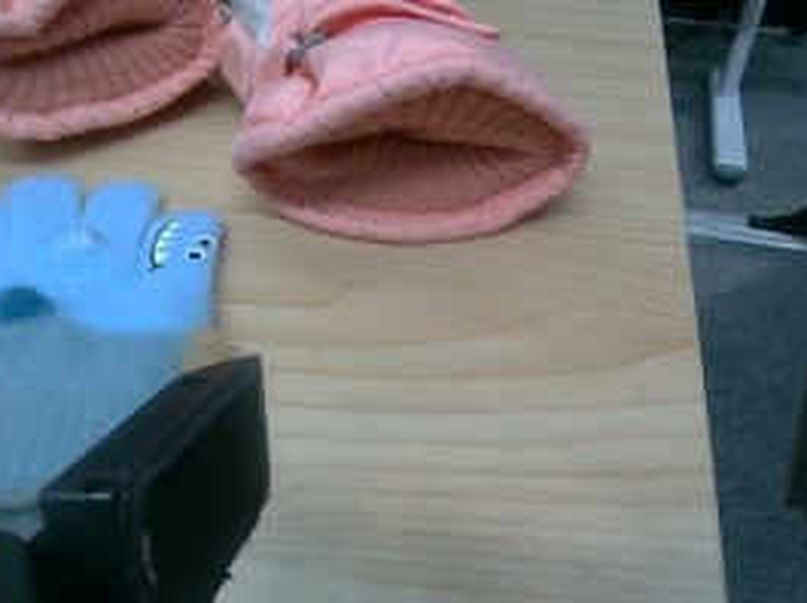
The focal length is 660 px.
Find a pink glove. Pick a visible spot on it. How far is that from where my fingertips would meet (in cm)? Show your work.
Where the fingertips would meet: at (514, 403), depth ~ 11.2 cm
Pink glove: at (406, 144), depth ~ 19.3 cm
Forward = object depth - fingertip depth = 19.3 - 11.2 = 8.1 cm
Right of the fingertips ~ -2.5 cm
Down from the fingertips ~ -7.1 cm
Total distance = sqrt(forward**2 + right**2 + down**2) = sqrt(8.1**2 + (-2.5)**2 + (-7.1)**2) = 11.1 cm
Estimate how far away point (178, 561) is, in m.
0.069
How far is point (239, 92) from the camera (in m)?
0.238
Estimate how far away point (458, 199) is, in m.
0.199
